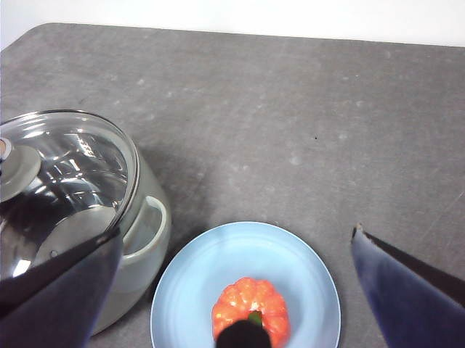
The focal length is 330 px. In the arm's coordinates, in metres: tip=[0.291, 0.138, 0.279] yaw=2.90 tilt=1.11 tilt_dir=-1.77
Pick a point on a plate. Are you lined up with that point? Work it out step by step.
Plate: at (219, 275)
Going straight down, the gripper lands at: (249, 322)
Offset right in the image: about -0.042 m
Offset up in the image: about 0.103 m
Image right, in the arm's axes = (cos(yaw), sin(yaw)) = (cos(2.90), sin(2.90)) = (-0.971, 0.239)
Image up, in the arm's axes = (-sin(yaw), cos(yaw)) = (-0.239, -0.971)
Move = offset right * image right + offset up * image up = -0.042 * (-0.971, 0.239) + 0.103 * (-0.239, -0.971) = (0.016, -0.110) m
New position = tip + move = (0.291, 0.138) + (0.016, -0.110) = (0.307, 0.028) m
Distance to move = sqrt(0.016^2 + (-0.110)^2) = 0.111 m
Lined up (within 0.02 m)? 0.111 >= 0.02, so no
